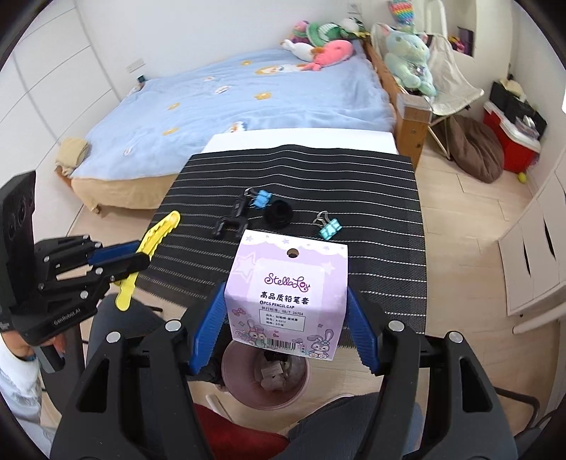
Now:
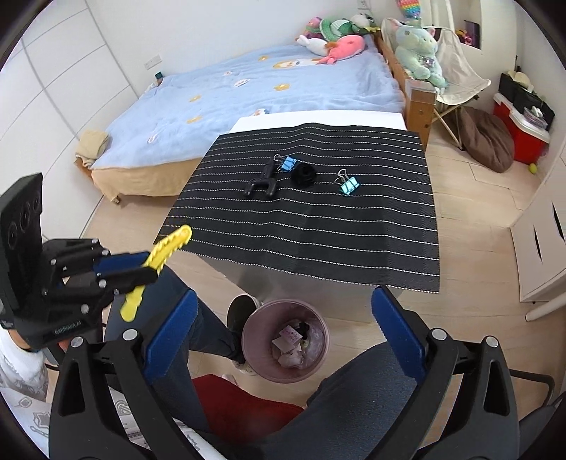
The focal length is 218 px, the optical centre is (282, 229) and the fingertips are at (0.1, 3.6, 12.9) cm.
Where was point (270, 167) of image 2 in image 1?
[242, 202]
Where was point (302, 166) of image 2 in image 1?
[277, 205]
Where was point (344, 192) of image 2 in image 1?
[323, 237]
